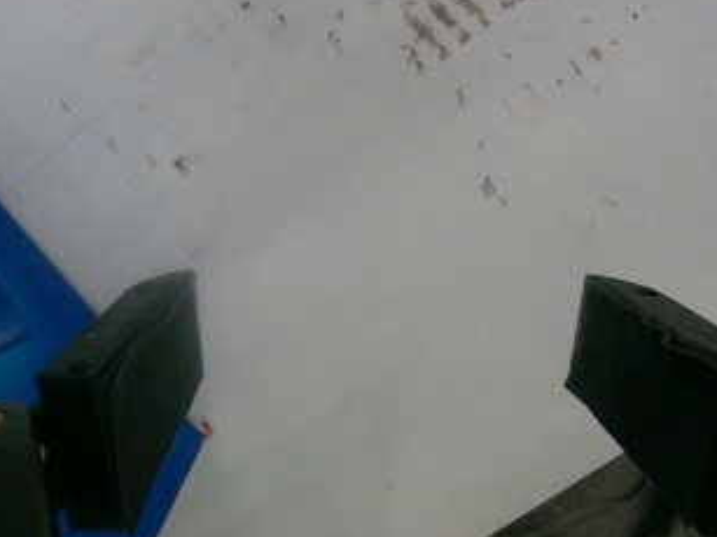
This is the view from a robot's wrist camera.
Comparing the point at (x=232, y=449) with the point at (x=253, y=66), the nearer to the camera is the point at (x=253, y=66).
Comparing how far the point at (x=110, y=447) and the point at (x=592, y=456) are from the camera, the farther is the point at (x=592, y=456).
In this image, the depth of the point at (x=267, y=391) is roughly 0.259 m.
From the lens, the point at (x=150, y=328) is about 0.076 m away.
Measured in 3D, the distance from the point at (x=110, y=447) to the point at (x=232, y=449) is 0.217 m.
In camera coordinates, the point at (x=706, y=524) has a depth of 0.072 m.
